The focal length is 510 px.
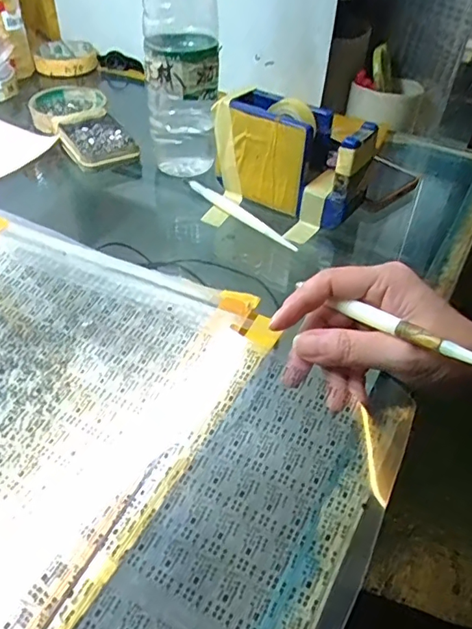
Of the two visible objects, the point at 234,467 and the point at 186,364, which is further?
the point at 186,364

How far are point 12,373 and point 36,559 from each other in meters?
0.116

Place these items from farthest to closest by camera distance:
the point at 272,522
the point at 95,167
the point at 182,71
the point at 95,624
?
1. the point at 95,167
2. the point at 182,71
3. the point at 272,522
4. the point at 95,624

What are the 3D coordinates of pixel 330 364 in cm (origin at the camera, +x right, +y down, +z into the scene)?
(5.3, 2.8, 28.8)

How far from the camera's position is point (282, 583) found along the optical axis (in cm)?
22.5

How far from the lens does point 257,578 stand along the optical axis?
0.743 feet

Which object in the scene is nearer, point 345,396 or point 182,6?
point 345,396

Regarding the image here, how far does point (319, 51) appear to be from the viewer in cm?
57.2

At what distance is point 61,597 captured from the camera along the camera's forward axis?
22.1cm

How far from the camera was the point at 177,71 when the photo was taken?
437mm

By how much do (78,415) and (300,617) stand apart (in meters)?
0.153

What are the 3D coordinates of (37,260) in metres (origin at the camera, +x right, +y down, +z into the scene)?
(-0.146, -0.040, 0.376)

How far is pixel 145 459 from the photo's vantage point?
0.266 meters

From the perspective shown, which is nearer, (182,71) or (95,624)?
(95,624)

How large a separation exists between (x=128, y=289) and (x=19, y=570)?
0.196 metres

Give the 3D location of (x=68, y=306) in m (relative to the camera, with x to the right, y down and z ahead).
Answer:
(-0.112, -0.006, 0.340)

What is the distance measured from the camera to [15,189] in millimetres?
784

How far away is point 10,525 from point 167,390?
0.102m

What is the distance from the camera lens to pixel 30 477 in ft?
0.852

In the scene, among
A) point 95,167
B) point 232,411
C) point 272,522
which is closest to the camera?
point 272,522

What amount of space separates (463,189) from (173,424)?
19.03 inches

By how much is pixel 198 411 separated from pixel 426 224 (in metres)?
0.522

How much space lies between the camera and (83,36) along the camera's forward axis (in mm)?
745
